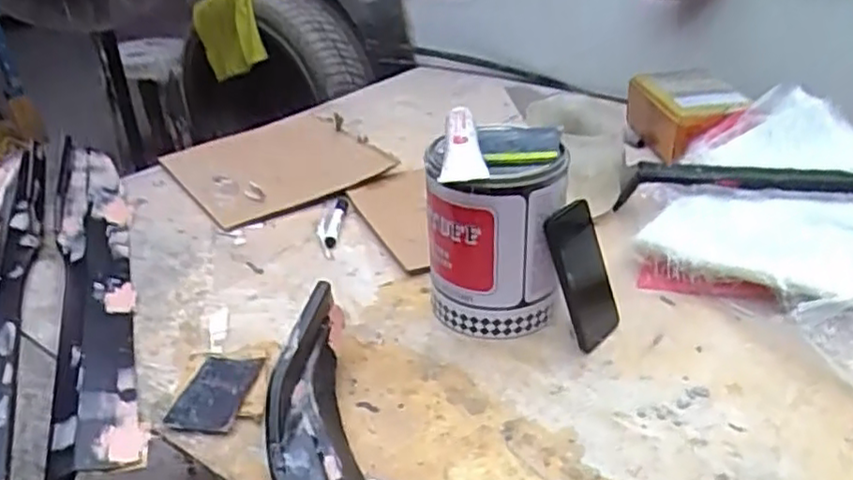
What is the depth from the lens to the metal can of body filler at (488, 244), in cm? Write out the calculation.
Edge pixels: (496, 125), (496, 338)
Real size across the view ≈ 25.6 cm
Size in the image = 338 − 125 = 213 px
Focal length ≈ 690 px
Depth = focal length × real size / size in the image = 690 × 25.6 / 213 = 82.9 cm
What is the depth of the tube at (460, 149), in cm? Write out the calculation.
Edge pixels: (462, 106), (462, 182)
Real size across the view ≈ 8.5 cm
Size in the image = 182 − 106 = 76 px
Depth = focal length × real size / size in the image = 690 × 8.5 / 76 = 77.2 cm
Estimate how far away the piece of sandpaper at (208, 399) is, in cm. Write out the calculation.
Edge pixels: (164, 424), (265, 358)
Real size across the view ≈ 13.3 cm
Size in the image = √((265 − 164)² + (424 − 358)²) = 121 px
Depth = focal length × real size / size in the image = 690 × 13.3 / 121 = 75.8 cm
